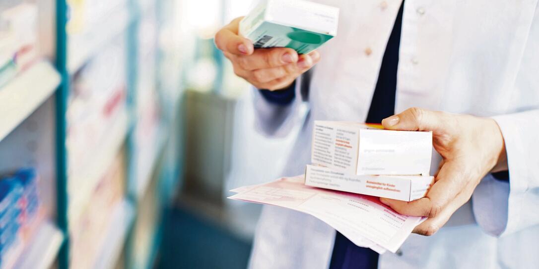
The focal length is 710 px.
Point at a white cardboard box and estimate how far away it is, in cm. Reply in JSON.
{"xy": [370, 183], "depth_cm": 55.4}
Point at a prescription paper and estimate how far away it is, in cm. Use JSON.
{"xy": [337, 212], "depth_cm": 53.6}
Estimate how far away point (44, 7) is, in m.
0.680
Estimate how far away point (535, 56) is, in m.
0.604
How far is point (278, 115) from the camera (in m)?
0.759
